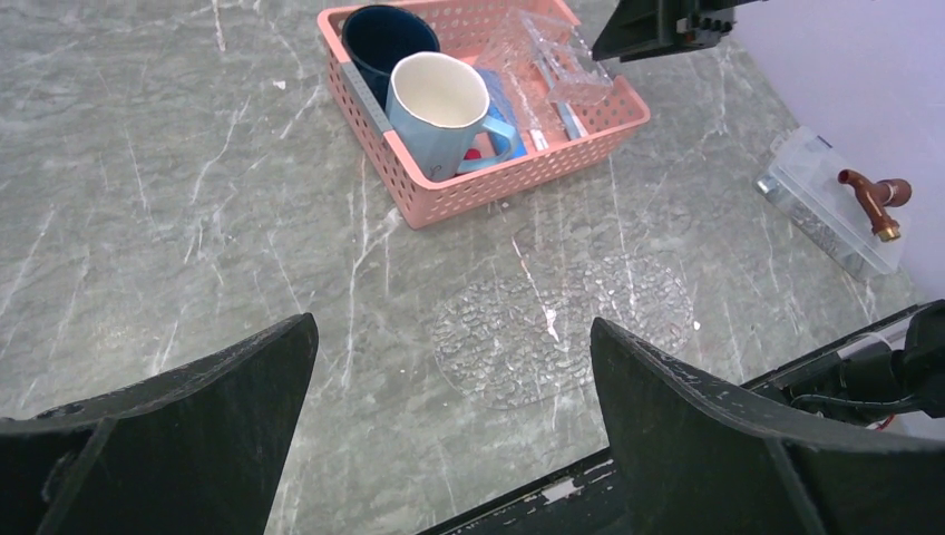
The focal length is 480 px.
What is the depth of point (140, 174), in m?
0.400
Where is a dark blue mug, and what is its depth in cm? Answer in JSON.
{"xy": [385, 33], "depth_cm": 46.2}
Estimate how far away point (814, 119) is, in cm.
77.3
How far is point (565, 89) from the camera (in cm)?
48.0
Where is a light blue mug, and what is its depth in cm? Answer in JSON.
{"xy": [438, 95], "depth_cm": 40.7}
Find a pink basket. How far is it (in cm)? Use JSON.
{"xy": [441, 200], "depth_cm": 42.0}
